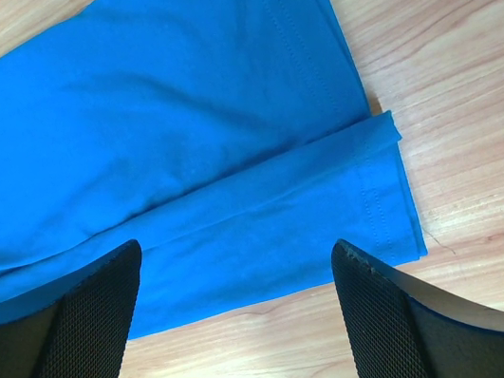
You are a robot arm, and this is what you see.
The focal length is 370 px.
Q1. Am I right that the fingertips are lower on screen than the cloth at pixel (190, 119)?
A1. yes

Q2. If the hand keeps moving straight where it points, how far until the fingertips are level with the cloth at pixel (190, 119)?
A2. 3.4 inches

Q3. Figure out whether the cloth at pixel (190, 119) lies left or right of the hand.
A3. left

